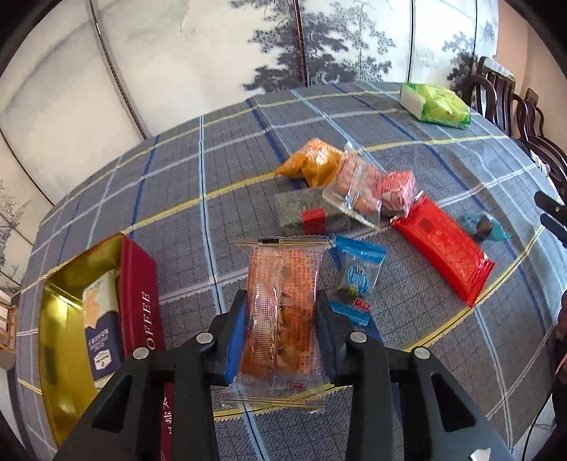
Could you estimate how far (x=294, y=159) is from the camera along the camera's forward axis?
0.211m

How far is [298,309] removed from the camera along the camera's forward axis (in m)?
0.109

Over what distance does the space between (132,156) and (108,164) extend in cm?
10.5

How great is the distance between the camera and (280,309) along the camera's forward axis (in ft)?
0.355

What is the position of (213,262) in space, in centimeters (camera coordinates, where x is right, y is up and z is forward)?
(-6.3, -2.0, 19.3)

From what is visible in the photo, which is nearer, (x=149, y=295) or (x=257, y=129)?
(x=149, y=295)

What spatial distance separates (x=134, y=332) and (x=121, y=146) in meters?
0.634

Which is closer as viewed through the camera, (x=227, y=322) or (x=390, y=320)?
(x=227, y=322)

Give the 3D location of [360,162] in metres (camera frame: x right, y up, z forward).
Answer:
(0.079, 0.079, 0.200)

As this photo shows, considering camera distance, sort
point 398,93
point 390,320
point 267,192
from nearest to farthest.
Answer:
point 390,320 → point 267,192 → point 398,93

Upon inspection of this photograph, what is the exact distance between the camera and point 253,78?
479mm

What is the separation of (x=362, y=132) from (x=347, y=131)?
0.024 m

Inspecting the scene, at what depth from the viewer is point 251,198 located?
0.231 m

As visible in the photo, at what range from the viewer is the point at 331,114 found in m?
0.322

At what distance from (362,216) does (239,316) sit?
12.6 cm

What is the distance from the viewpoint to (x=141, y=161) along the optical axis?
0.335m

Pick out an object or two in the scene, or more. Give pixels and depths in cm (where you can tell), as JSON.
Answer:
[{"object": "pink packet", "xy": [399, 189], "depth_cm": 17.2}, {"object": "orange snack packet", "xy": [284, 269], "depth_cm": 11.9}, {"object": "small blue packet", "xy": [358, 277], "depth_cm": 14.9}, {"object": "teal candy", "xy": [484, 227]}, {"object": "open red coffee tin", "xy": [137, 283], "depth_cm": 15.3}, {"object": "clear packet", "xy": [355, 190]}]

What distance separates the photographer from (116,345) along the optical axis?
136mm
